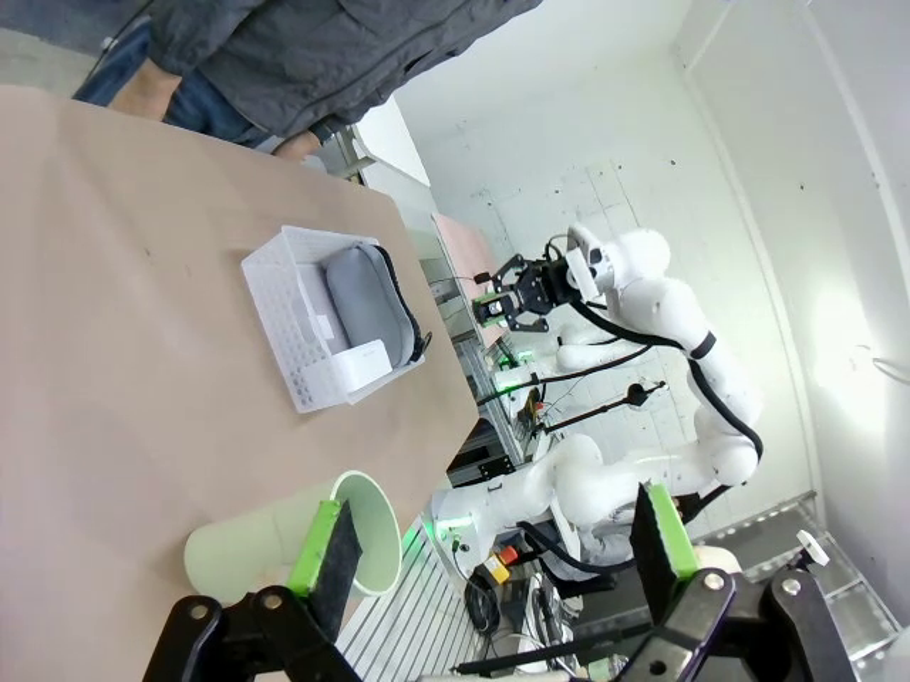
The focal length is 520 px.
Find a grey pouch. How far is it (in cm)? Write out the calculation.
Position in the image: (364, 291)
Edge pixels: (344, 250), (403, 365)
Span in the image = sqrt((403 - 344)^2 + (365 - 250)^2) = 129 px
Actual span ≈ 18.9 cm
Depth = focal length * actual span / span in the image = 520 * 18.9 / 129 = 76.2 cm
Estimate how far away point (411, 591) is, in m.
0.91
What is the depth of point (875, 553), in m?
2.23
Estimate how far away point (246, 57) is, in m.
0.57
